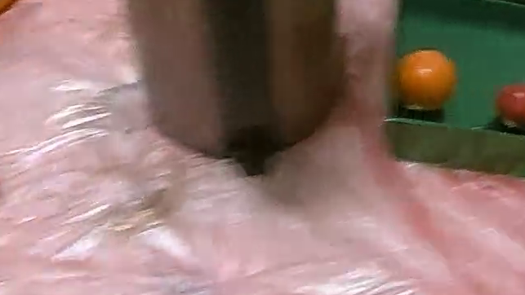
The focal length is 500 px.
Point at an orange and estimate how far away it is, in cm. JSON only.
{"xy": [427, 75], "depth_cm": 30.6}
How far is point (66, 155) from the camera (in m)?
0.297
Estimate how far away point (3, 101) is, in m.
0.328
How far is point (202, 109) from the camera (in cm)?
29.0
